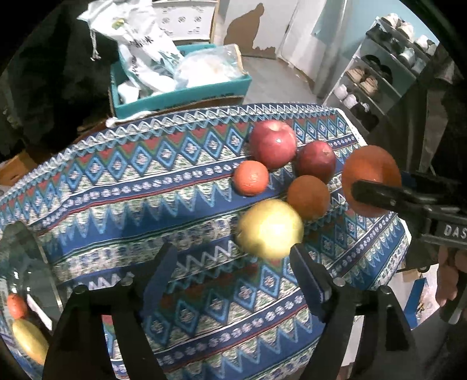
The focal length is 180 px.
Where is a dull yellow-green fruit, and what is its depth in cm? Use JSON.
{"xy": [271, 226], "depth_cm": 17.3}
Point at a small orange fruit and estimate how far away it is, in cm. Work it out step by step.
Pixel: (250, 180)
Opposite edges: (232, 178), (268, 178)
Apparent span = 268 - 232 = 36 px
True span ≈ 4.6 cm
Distance from the camera = focal length · true span / apparent span = 180 · 4.6 / 36 = 23.0 cm
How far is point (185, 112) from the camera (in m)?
0.26
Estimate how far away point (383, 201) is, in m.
0.09
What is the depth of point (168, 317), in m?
0.15
